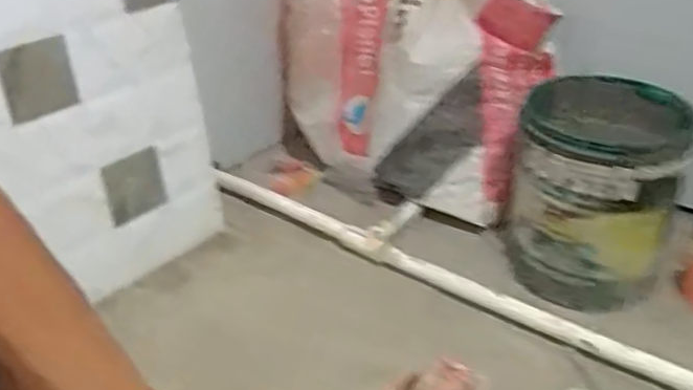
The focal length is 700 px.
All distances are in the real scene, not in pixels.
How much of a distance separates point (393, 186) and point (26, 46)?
479mm

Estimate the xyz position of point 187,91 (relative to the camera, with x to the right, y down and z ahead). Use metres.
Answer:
(-0.186, -0.120, 0.806)

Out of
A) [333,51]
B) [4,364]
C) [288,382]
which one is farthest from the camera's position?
[333,51]

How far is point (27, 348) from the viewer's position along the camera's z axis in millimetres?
318

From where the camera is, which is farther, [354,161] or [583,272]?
[354,161]

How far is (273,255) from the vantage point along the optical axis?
34.42 inches

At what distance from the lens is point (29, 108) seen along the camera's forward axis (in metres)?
0.680

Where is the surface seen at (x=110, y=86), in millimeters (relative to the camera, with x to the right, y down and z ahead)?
(-253, -116, 734)

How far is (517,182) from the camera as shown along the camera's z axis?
77.0 centimetres

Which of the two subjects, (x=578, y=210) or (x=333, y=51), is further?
(x=333, y=51)

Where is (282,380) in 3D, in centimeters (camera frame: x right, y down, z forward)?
(-6.4, 18.2, 71.0)

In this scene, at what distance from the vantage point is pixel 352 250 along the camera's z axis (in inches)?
34.17

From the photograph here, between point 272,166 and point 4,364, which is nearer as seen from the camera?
point 4,364

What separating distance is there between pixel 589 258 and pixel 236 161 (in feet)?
1.726

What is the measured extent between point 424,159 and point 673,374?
14.37 inches

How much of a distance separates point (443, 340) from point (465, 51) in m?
0.350

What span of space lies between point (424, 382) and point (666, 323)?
1.061 ft

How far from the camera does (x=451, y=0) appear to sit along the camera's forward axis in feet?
2.869

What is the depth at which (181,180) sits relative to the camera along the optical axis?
854 mm

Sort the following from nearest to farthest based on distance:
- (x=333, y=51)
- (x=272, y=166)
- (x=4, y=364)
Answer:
(x=4, y=364)
(x=333, y=51)
(x=272, y=166)

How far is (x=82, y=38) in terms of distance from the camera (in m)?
0.701

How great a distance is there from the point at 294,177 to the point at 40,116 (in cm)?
41.6

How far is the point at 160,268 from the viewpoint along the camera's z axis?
841mm
